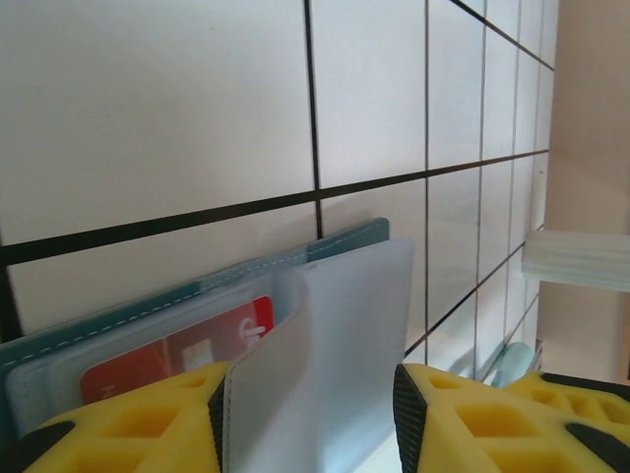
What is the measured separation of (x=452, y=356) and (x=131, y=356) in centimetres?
25.4

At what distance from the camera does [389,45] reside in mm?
178

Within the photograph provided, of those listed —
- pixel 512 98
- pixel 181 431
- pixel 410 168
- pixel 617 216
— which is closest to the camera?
pixel 181 431

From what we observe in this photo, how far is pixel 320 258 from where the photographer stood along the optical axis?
138mm

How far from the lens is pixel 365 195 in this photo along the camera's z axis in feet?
0.57

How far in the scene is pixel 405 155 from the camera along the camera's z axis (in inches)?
7.84

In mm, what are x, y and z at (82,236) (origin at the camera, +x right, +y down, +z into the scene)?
(-51, 0, 86)

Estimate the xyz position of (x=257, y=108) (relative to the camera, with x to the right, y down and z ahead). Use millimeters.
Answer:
(-17, -40, 121)

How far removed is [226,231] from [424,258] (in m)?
0.15

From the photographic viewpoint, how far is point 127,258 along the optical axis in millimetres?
94

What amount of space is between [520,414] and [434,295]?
186 mm

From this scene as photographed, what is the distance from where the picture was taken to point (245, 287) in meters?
0.11

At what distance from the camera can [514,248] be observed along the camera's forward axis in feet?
1.34

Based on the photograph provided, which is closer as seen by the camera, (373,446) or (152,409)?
(152,409)

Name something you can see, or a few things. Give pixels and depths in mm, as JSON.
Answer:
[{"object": "card holder", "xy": [345, 239], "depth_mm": 153}, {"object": "red credit card", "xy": [172, 349], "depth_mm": 94}]

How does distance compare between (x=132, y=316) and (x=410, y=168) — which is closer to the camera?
(x=132, y=316)

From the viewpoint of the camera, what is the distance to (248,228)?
0.403ft
